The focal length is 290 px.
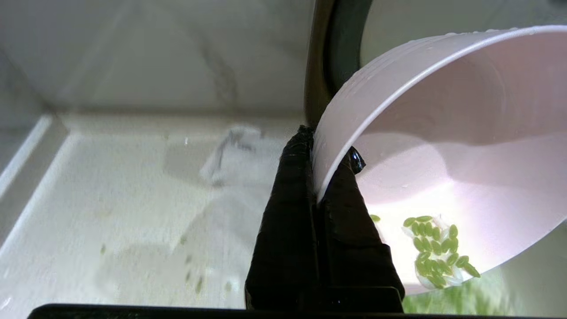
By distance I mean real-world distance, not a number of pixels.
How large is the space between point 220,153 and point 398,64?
0.36 meters

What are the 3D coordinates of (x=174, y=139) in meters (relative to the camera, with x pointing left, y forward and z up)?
(0.187, 0.487, 0.039)

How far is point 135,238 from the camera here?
1.247ft

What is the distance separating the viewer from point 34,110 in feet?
1.48

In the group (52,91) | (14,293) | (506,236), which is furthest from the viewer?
(52,91)

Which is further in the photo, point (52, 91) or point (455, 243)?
point (52, 91)

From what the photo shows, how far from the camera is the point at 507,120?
137 mm

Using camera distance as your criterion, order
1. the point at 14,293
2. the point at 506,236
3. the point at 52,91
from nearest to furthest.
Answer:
the point at 506,236, the point at 14,293, the point at 52,91

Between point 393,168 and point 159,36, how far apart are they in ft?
1.21

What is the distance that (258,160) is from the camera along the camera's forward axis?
44.5 centimetres

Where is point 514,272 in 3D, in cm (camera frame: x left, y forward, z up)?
(-22.8, 28.4, -11.0)

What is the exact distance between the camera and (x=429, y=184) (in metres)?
0.16

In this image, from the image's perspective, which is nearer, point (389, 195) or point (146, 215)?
point (389, 195)

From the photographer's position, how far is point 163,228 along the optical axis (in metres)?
0.39

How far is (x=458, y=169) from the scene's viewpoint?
0.16m

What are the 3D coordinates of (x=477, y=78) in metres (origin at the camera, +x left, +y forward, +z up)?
(-0.089, 0.133, 0.039)

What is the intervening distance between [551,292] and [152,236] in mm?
434

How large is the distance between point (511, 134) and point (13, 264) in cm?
50.9

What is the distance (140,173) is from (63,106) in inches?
7.37

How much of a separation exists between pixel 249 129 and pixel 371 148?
0.35 m

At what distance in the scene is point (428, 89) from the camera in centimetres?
14.3

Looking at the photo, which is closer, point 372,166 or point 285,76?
point 372,166

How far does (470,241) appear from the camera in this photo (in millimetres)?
148
